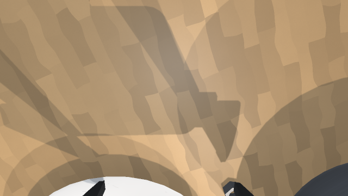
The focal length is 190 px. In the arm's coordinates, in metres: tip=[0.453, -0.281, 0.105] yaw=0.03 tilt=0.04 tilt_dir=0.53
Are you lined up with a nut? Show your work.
Nut: pixel (229, 189)
Spot straight below the gripper: (169, 169)
Gap right in the image ≈ 0.054 m
Gap up in the image ≈ -0.016 m
Image right, in the arm's axes = (cos(yaw), sin(yaw)) = (cos(0.03), sin(0.03)) = (1.000, 0.030)
Image up, in the arm's axes = (-sin(yaw), cos(yaw)) = (-0.030, 1.000)
Move = gap right × image right + gap up × image up = 0.054 × (1.000, 0.030) + (-0.016) × (-0.030, 1.000) = (0.054, -0.014) m
Goal = tip + move = (0.453, -0.281) + (0.054, -0.014) = (0.507, -0.295) m
Distance to move = √(0.054² + (-0.014)²) = 0.056 m
Lined up (within 0.02 m)? 0.056 ≥ 0.02, so no
